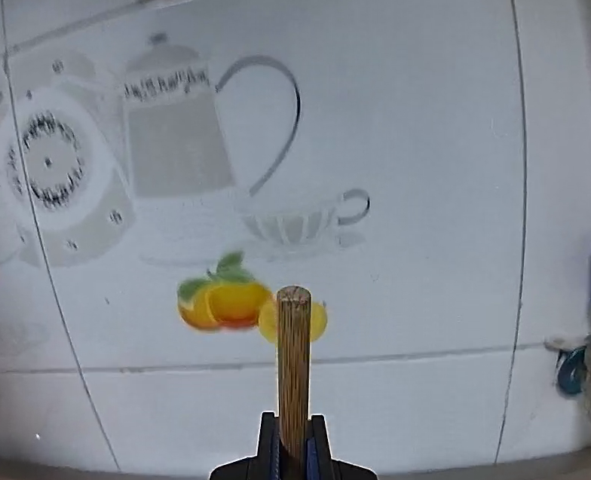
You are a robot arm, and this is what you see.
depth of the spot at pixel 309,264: 0.29 m.
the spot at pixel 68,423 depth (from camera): 0.35 m.
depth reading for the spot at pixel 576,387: 0.29 m.
